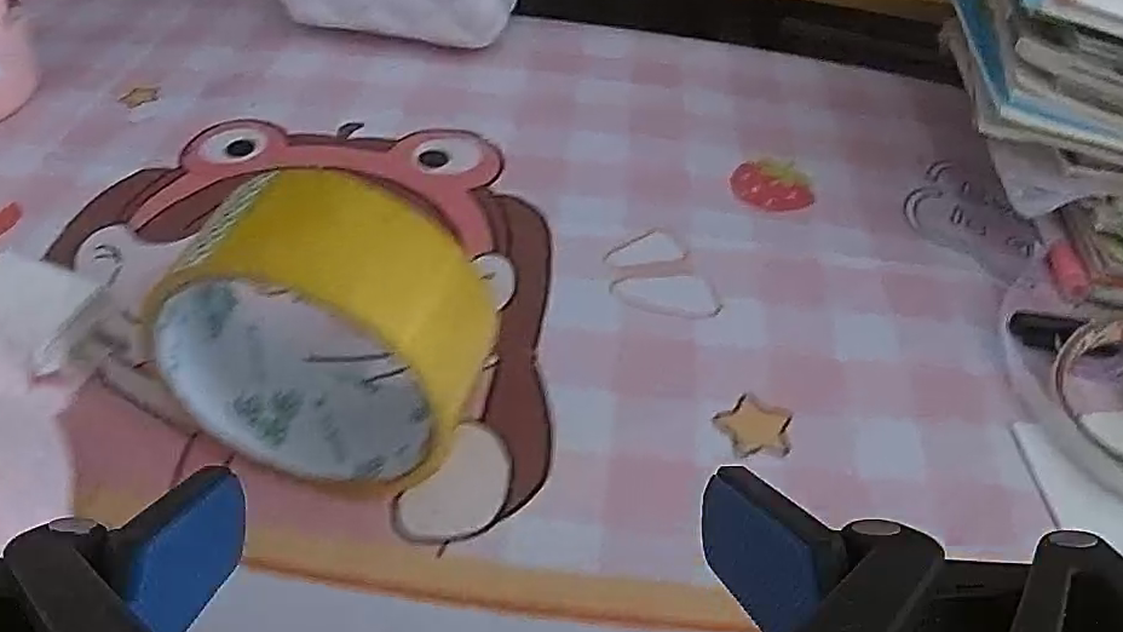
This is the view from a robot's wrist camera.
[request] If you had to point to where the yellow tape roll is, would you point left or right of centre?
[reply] Left
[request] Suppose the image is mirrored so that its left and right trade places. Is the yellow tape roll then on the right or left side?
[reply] Right
